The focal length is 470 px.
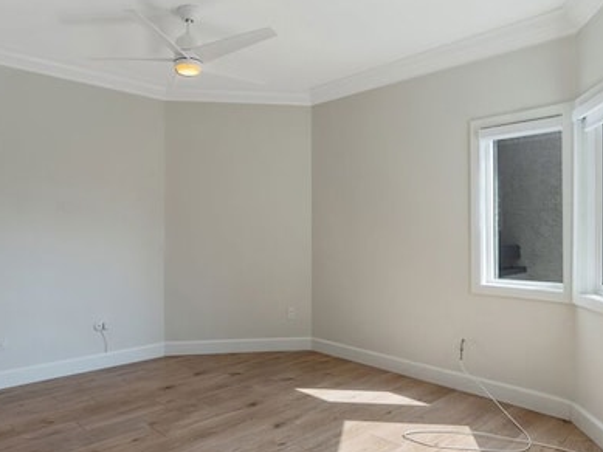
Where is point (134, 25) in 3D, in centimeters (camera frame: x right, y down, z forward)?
(-114, -136, 303)

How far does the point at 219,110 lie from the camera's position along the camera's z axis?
455cm

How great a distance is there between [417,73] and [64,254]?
3.29m

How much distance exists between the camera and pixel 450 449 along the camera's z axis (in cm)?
279

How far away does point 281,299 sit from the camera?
4.75 metres

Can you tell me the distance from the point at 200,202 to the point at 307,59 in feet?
5.43

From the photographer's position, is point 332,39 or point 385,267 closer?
point 332,39

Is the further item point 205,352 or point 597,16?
point 205,352

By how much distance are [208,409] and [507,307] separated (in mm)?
2214

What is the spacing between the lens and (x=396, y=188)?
13.7 ft

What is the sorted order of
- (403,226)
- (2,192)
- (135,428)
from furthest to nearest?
1. (403,226)
2. (2,192)
3. (135,428)

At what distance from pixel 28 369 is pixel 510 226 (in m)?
3.86

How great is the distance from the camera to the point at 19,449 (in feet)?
7.96

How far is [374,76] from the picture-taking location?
167 inches

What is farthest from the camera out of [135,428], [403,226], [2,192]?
[403,226]

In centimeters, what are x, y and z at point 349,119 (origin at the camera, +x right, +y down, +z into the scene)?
(42, -100, 451)

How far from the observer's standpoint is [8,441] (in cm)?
250

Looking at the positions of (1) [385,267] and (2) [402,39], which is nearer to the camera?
(2) [402,39]

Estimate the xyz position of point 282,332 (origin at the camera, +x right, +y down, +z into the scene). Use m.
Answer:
(-0.21, 1.07, 4.76)

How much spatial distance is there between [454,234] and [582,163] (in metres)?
0.95

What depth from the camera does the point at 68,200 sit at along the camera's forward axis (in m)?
3.73

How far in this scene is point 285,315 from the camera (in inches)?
187

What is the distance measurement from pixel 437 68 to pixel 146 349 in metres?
3.50
